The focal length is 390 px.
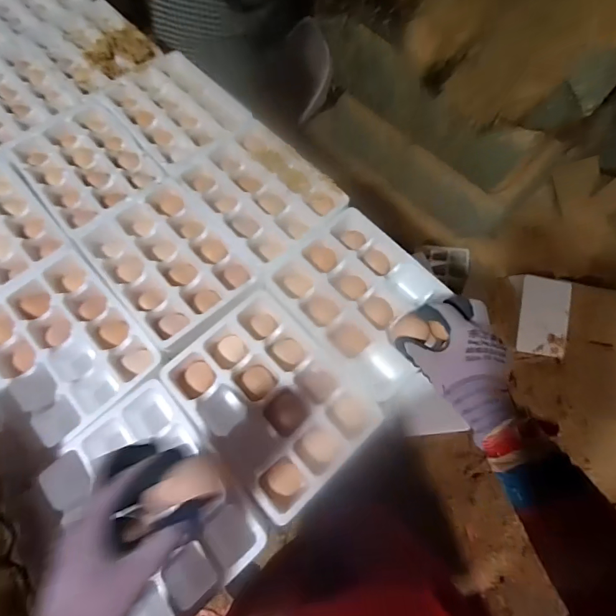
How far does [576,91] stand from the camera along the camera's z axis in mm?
826

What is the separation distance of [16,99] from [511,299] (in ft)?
4.59

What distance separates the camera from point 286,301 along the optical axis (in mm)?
554

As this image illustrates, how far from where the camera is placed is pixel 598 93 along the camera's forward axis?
2.749 feet

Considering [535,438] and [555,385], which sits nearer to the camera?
[535,438]

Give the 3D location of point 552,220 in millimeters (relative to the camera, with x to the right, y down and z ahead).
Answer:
(937, -343, 1576)

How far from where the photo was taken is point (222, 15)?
2.965ft

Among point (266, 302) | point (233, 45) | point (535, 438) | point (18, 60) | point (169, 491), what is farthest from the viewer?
point (233, 45)

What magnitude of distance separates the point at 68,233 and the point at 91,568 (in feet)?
1.61

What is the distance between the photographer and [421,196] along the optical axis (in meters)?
1.39

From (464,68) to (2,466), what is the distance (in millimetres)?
1086

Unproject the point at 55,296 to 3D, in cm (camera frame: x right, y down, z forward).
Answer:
(-36.4, -1.8, 53.8)

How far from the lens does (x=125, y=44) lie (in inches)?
28.27

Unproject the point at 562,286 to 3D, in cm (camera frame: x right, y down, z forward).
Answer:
(80.2, -7.3, 130.9)

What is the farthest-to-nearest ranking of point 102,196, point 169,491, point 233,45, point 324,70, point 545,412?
point 324,70 > point 545,412 > point 233,45 > point 102,196 > point 169,491

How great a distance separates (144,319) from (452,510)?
1.10 metres

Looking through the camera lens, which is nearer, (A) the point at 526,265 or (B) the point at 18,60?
(B) the point at 18,60

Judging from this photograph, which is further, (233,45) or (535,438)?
(233,45)

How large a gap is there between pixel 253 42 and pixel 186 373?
86.9 centimetres

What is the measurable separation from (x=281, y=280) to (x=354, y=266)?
0.363 ft

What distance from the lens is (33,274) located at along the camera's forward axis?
551mm

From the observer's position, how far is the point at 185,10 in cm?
88.5

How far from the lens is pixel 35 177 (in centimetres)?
63.4
